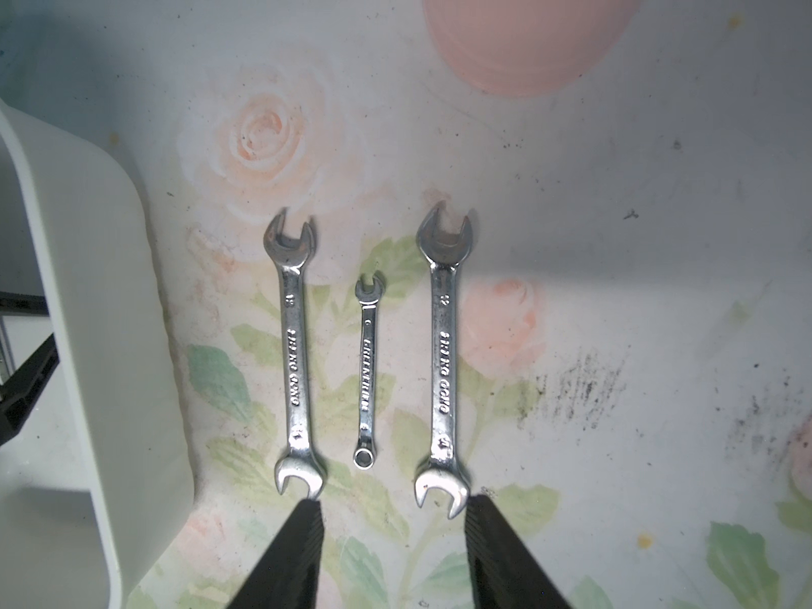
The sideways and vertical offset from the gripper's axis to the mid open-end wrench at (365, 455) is 1 centimeter to the left and 6 centimeters down.
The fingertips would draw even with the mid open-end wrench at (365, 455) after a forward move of 8 centimeters.
